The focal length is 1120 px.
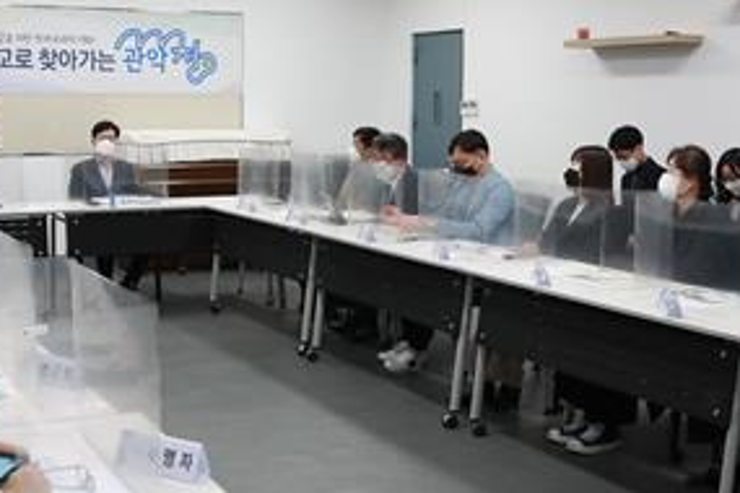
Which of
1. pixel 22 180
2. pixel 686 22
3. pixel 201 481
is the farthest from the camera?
pixel 22 180

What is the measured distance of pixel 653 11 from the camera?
7.25m

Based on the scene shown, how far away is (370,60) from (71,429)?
8006 millimetres

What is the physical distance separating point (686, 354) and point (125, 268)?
483 centimetres

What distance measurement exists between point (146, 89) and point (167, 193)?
58.1 inches

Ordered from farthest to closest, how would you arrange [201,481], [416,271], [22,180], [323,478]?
[22,180]
[416,271]
[323,478]
[201,481]

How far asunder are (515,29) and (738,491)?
507cm

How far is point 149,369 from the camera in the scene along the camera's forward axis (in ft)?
7.72

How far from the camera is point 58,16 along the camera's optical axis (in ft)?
28.4

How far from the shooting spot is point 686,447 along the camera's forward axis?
471 cm

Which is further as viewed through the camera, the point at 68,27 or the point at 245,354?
the point at 68,27

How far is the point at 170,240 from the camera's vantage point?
23.7 ft

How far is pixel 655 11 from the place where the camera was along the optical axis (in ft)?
23.7

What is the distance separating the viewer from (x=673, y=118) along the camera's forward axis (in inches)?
280

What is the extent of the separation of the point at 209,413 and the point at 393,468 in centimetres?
103

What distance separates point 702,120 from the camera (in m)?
6.90

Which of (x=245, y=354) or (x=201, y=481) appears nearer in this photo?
(x=201, y=481)

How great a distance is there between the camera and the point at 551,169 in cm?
821

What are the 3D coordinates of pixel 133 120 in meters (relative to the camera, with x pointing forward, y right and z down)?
(9.03, -1.94, -1.03)

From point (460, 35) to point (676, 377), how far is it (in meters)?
5.76

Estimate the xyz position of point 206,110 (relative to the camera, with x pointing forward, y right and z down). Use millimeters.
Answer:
(9376, -1391, -1157)

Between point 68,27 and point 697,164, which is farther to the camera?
point 68,27

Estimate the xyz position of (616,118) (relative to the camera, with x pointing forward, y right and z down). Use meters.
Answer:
(7.59, 1.66, -0.87)
